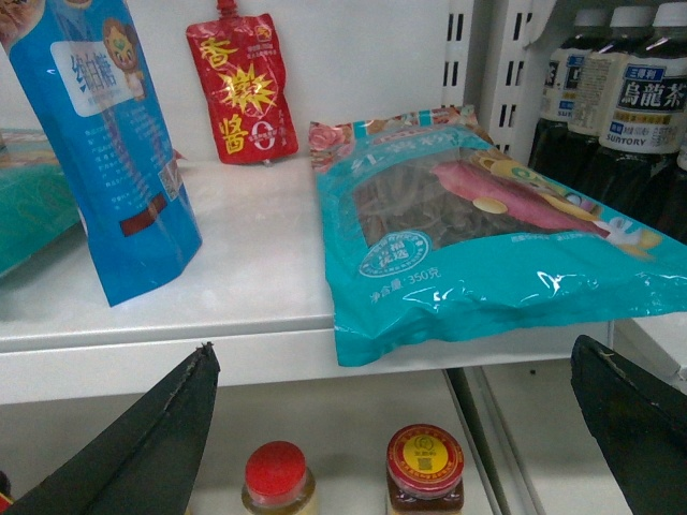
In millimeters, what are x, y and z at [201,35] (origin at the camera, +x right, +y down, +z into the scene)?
(-162, -246, 452)

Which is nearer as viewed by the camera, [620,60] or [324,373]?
[324,373]

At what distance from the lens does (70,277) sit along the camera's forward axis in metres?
0.286

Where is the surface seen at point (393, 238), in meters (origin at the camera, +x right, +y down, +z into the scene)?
(0.024, -0.018, 0.267)

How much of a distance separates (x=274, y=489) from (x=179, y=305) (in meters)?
0.198

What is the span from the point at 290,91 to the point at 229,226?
221mm

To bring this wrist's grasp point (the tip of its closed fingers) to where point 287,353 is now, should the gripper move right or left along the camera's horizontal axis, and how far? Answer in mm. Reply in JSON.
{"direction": "left", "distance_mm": 46}

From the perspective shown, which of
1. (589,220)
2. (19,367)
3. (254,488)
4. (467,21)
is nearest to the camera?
(19,367)

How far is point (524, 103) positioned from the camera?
1.741ft

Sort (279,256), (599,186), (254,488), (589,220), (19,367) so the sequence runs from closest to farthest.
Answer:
(19,367) < (589,220) < (279,256) < (254,488) < (599,186)

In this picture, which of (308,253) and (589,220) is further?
(308,253)

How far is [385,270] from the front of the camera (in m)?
0.238

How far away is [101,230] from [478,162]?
10.69 inches

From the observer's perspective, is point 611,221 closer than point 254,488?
Yes

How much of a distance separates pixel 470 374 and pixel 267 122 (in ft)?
1.428

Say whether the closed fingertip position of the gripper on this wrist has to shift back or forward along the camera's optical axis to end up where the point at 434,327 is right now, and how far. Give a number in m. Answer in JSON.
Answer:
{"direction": "forward", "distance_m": 0.115}

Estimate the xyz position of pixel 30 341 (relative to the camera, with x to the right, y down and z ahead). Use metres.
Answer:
(-0.178, 0.041, 0.234)

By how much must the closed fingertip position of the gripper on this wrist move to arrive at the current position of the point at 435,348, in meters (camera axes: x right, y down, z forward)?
(0.035, 0.021, 0.133)

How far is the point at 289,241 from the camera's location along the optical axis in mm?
329

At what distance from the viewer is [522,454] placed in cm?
50.4

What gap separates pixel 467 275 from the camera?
0.220 metres

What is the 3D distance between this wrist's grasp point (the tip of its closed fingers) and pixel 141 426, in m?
0.053

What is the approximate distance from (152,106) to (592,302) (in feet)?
0.951

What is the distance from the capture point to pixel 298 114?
508 mm

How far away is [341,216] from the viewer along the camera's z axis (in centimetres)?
32.7

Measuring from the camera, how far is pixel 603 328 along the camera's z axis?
23.7 centimetres

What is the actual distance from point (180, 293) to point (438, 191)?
7.26 inches
